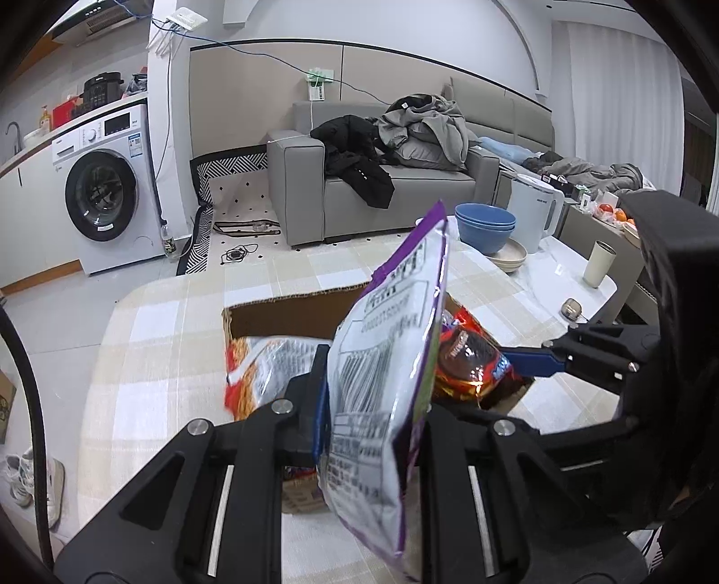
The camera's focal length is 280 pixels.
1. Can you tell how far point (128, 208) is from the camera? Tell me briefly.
Close to 125 centimetres.
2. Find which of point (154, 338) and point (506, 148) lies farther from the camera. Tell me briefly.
Farther: point (506, 148)
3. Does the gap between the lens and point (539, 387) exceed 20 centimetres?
yes
